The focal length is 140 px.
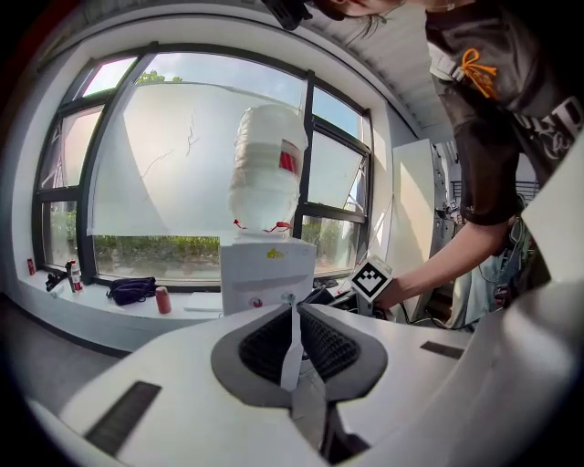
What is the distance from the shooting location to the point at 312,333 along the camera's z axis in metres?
0.083

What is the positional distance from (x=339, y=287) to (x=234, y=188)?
1.153 m

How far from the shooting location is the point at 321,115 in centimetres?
114.6

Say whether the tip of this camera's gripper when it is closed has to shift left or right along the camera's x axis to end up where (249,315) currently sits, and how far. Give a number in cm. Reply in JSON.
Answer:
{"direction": "left", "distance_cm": 3.7}

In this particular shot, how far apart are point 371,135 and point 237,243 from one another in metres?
2.001

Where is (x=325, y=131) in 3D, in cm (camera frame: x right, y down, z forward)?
(30.6, -99.6, 112.3)

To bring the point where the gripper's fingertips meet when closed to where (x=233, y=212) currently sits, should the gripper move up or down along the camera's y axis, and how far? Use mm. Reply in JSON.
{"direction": "up", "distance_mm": 128}

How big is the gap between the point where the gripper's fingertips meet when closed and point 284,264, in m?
0.296

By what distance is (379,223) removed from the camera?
136.1cm

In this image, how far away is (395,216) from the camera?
1201 mm

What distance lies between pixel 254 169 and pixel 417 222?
1391mm

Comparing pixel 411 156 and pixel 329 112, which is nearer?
pixel 411 156

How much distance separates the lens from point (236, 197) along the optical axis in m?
0.401

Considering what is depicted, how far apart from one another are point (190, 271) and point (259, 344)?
3.651 feet

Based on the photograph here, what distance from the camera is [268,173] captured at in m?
0.391

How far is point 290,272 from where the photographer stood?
1.372ft

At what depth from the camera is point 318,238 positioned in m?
1.351

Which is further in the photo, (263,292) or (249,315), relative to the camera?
(263,292)

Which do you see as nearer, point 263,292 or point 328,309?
point 328,309

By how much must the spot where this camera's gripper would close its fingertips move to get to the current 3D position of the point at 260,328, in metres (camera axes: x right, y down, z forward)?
(-0.026, -0.002, -0.044)

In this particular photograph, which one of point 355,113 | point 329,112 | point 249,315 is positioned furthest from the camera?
point 355,113

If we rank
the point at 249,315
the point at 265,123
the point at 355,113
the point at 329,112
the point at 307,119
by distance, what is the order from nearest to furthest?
the point at 249,315 < the point at 265,123 < the point at 307,119 < the point at 329,112 < the point at 355,113

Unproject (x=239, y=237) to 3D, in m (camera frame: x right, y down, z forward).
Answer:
(-0.163, 0.007, 0.401)

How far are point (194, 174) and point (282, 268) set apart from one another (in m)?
0.911

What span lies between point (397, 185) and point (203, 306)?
6.248ft

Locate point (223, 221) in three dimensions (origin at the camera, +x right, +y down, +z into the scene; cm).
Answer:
(-49.7, -10.0, 91.0)

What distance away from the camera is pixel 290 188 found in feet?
1.453
